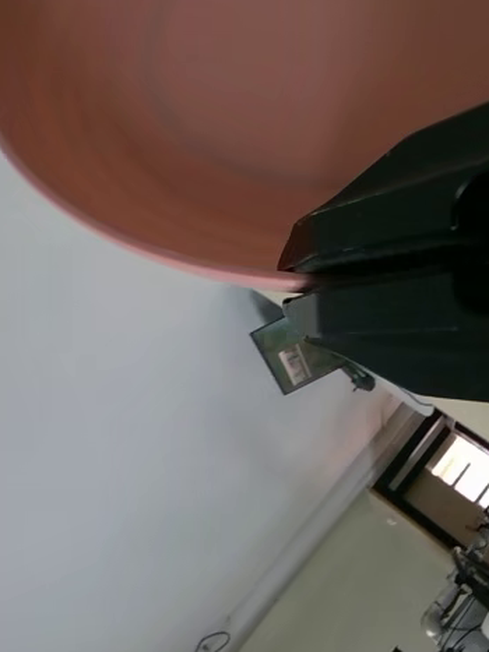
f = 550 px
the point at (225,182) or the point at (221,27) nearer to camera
The point at (225,182)
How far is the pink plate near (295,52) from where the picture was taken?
~14.7 cm
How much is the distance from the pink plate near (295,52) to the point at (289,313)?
~9.1 cm
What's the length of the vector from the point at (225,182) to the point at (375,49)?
~5.3 cm
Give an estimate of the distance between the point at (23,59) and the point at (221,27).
~5.4 cm
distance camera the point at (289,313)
~8.9 cm
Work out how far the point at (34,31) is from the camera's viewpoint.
~14.4 cm
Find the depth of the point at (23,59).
~13.8 cm
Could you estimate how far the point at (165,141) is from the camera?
~14.0 cm
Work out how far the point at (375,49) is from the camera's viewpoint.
~14.0 cm
